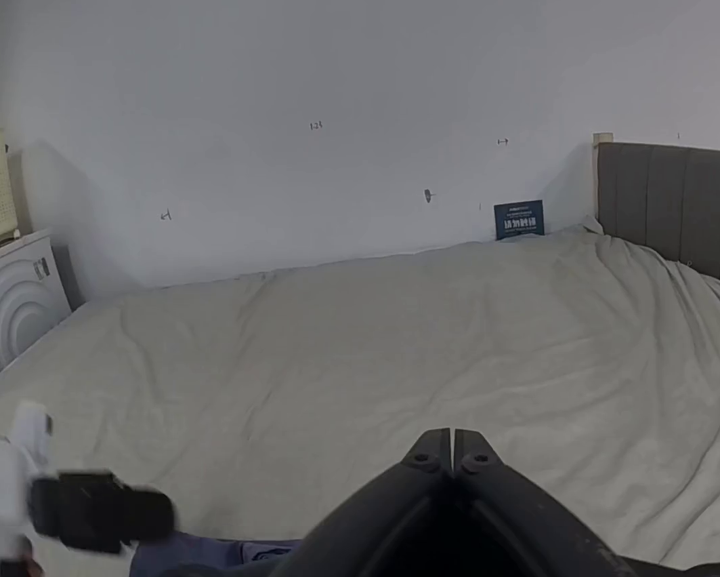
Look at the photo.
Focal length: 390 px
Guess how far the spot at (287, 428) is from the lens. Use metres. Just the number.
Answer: 0.538
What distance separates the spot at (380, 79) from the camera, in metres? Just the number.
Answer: 1.124
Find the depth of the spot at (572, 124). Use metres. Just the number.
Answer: 1.087
